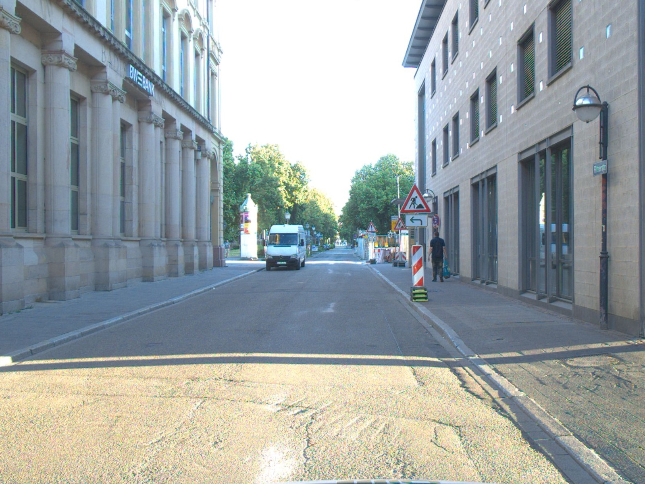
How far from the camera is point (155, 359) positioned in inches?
354

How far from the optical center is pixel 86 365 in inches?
346

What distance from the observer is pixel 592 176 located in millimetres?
10991

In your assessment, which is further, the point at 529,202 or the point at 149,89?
the point at 149,89

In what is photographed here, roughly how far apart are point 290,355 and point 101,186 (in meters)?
12.6

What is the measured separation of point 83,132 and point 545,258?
1338 cm

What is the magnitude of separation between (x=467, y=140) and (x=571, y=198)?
9.41m

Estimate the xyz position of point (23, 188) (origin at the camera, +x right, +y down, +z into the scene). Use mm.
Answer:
(-7307, -1239, 16294)

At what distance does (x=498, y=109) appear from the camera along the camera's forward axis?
17.8m

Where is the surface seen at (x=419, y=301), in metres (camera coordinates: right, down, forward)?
(2.49, 1.45, 16.60)

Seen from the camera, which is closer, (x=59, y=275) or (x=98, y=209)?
(x=59, y=275)

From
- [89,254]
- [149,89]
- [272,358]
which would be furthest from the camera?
[149,89]

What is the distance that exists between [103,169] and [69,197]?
9.63ft

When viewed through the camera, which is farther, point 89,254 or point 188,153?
point 188,153

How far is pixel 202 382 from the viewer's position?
291 inches

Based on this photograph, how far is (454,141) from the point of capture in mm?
25285

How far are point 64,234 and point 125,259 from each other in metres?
4.17

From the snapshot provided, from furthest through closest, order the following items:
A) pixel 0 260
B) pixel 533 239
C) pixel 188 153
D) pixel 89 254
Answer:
pixel 188 153, pixel 89 254, pixel 533 239, pixel 0 260

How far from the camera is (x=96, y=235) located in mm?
19558

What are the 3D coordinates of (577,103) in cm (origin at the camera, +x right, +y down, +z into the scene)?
(393, -203, 983)

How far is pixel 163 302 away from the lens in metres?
17.5

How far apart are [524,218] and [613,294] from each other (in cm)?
559

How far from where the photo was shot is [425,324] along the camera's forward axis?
1268 cm
